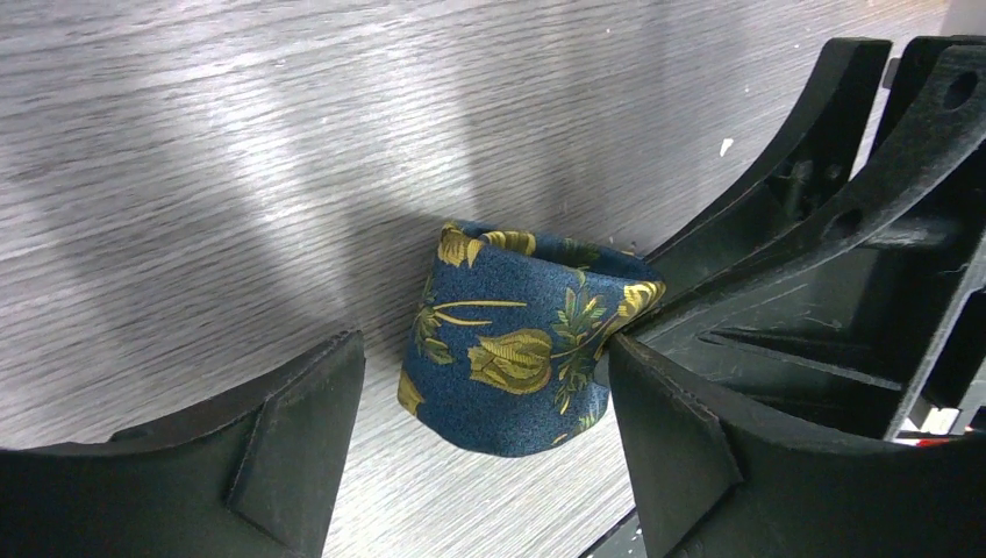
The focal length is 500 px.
[request] Find the true width of the fabric. (in meters) Number only.
[reply] 0.052
